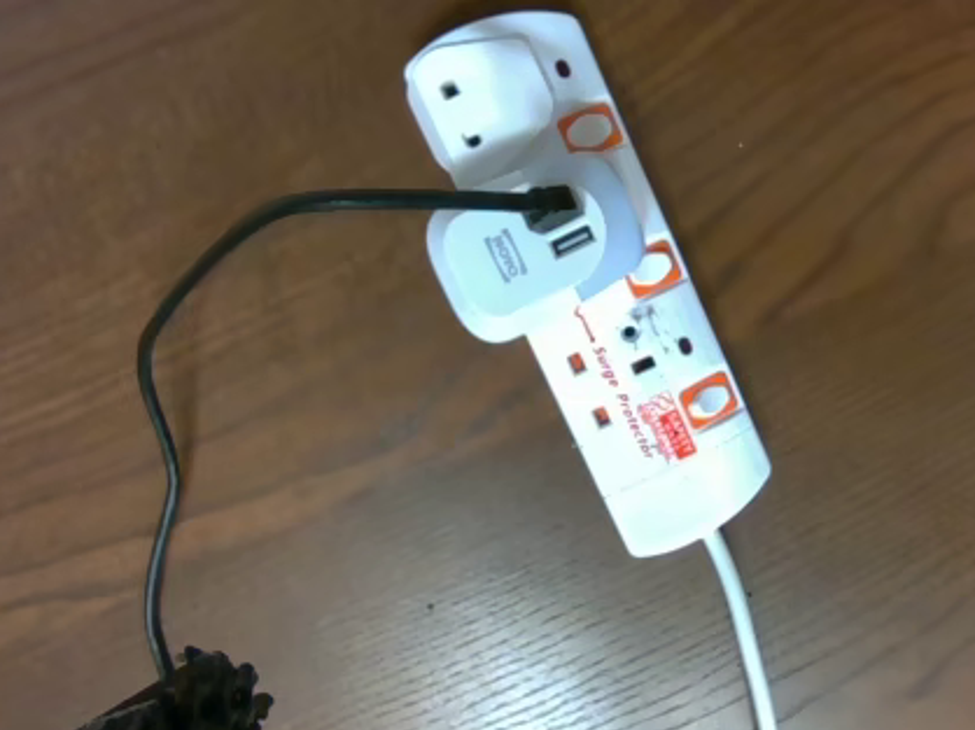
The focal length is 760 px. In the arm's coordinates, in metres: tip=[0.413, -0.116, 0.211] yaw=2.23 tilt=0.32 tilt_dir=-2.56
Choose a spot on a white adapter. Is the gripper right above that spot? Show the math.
White adapter: pixel (581, 283)
Going straight down, the gripper lands at: (586, 452)
Gap right in the picture ~ -0.003 m
Gap up in the picture ~ 0.062 m
Picture right, in the arm's axes = (cos(yaw), sin(yaw)) = (cos(2.23), sin(2.23)) = (-0.612, 0.790)
Picture up, in the arm's axes = (-sin(yaw), cos(yaw)) = (-0.790, -0.612)
Move = gap right * picture right + gap up * picture up = -0.003 * (-0.612, 0.790) + 0.062 * (-0.790, -0.612) = (-0.047, -0.040) m
Target = tip + move = (0.413, -0.116) + (-0.047, -0.040) = (0.366, -0.156) m
Length of the move = sqrt((-0.047)**2 + (-0.040)**2) = 0.062 m
Lined up (within 0.02 m)? 0.062 >= 0.02, so no
